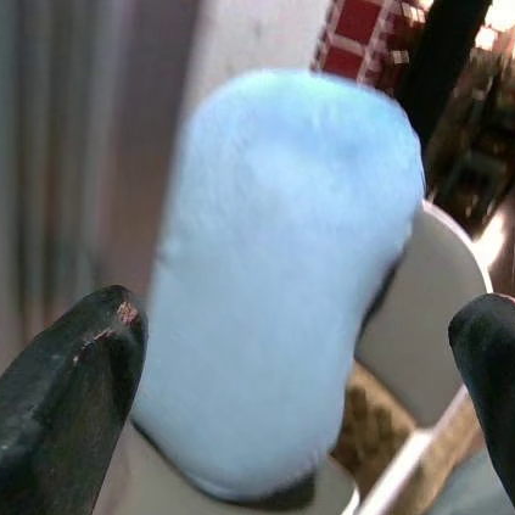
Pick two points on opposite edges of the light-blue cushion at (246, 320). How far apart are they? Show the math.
Actual size ~ 47.4 cm
Edges: (190, 479), (334, 77)
Size in the image = sqrt((334 - 190)**2 + (479 - 77)**2) = 427 px
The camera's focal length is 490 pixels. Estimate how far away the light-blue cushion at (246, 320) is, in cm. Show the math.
Distance = focal length * actual size / size in the image = 490 * 47.4 / 427 = 54.4 cm
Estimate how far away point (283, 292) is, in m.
0.509
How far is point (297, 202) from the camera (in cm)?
50.7
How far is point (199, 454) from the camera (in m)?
0.545
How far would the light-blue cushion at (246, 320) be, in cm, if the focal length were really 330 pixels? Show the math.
Distance = focal length * actual size / size in the image = 330 * 47.4 / 427 = 36.6 cm
